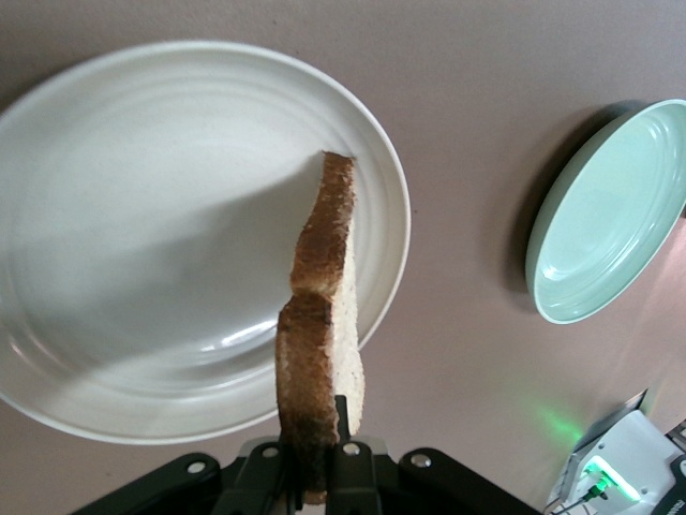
[request] Is the point at <107, 180> farther from the camera than the point at <606, 372>, or is it the other way around? Reply in plain English.
[reply] Of the point at <107, 180> and the point at <606, 372>, the camera is farther from the point at <606, 372>.
[request] If I'm looking through this camera, how far away is the beige plate at <129, 268>? Reply in plain English.
[reply] The photo places the beige plate at <129, 268> at a depth of 17.5 cm.
[request] Could you estimate how far the point at <11, 177> is from the camera? Reply in plain English.
[reply] Measured from the camera, the point at <11, 177> is 14.3 cm away.
[request] When you look at this photo, can you tell me which of the two, the point at <343, 493> or the point at <429, 175>, is positioned farther away from the camera that took it? Reply in plain English.
[reply] Checking the point at <343, 493> against the point at <429, 175>, the farther from the camera turns out to be the point at <429, 175>.
[request] Judge whether the point at <587, 392> lies more than 100 cm away from the camera.
[reply] No.
[request] How far apart are the beige plate at <129, 268> and the point at <606, 372> in real space, point to point? Reply in plain English.
[reply] Taking depth into account, the beige plate at <129, 268> and the point at <606, 372> are 64.2 cm apart.
[request] distance camera the point at <496, 29>
Reply in plain English.
[reply] The photo places the point at <496, 29> at a depth of 22.9 cm.
